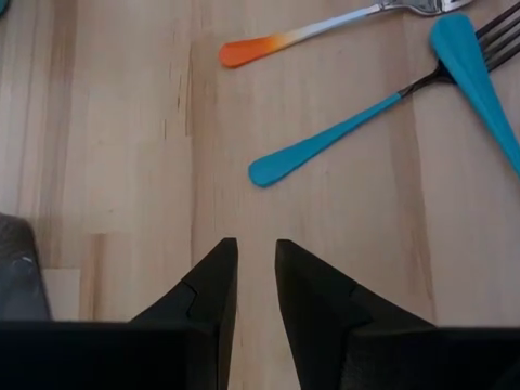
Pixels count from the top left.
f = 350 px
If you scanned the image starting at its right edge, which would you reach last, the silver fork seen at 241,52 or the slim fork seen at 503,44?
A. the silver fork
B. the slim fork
A.

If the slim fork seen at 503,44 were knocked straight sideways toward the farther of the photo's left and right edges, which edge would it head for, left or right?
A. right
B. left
B.

